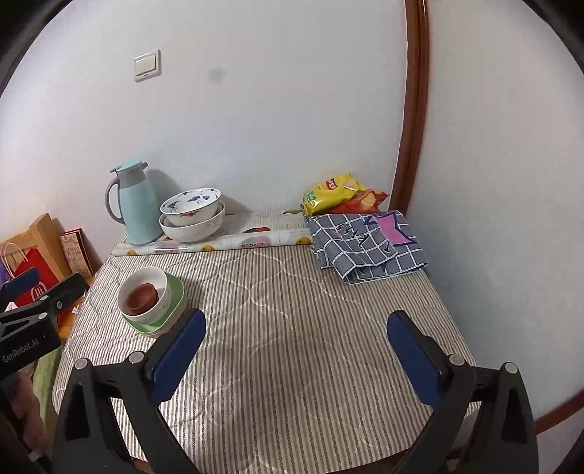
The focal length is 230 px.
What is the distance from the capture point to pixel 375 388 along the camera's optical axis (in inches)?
11.58

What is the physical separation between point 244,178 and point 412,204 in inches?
22.33

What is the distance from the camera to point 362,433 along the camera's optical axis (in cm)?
23.5

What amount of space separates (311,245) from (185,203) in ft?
1.324

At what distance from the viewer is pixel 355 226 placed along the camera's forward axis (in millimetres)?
538

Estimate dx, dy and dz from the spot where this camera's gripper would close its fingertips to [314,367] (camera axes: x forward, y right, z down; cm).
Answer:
(19.9, 2.7, 15.6)

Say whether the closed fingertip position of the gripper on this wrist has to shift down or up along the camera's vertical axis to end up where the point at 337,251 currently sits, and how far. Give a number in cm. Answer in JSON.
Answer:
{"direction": "up", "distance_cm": 3.1}

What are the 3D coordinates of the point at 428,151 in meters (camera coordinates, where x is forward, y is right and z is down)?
(0.561, 0.404, -0.298)

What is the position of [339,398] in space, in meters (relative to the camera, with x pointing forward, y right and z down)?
(0.284, 0.065, 0.229)

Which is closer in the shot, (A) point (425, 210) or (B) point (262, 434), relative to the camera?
(B) point (262, 434)

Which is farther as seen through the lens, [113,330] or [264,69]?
[264,69]

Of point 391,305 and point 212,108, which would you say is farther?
point 212,108

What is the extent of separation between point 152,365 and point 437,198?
71.2 cm

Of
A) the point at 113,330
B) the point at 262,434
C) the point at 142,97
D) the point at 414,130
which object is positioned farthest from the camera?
the point at 414,130

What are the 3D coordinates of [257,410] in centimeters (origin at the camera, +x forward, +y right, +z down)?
(26.7, -5.9, 24.0)

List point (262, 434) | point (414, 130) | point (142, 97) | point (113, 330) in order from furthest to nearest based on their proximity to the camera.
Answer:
point (414, 130), point (142, 97), point (113, 330), point (262, 434)

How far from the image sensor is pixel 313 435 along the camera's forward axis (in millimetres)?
237

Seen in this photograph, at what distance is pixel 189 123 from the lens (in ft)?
1.676

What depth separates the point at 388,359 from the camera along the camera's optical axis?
33.3 cm

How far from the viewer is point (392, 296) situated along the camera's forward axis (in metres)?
0.446

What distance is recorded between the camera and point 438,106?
456mm

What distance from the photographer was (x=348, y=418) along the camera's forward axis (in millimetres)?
258

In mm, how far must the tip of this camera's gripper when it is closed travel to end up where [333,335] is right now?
284

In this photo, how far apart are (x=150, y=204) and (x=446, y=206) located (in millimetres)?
842

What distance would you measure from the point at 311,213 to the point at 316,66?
432 mm

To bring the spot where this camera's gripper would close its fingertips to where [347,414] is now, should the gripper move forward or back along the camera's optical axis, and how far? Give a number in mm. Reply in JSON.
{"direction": "forward", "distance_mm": 134}

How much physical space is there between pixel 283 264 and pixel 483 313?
0.515 meters
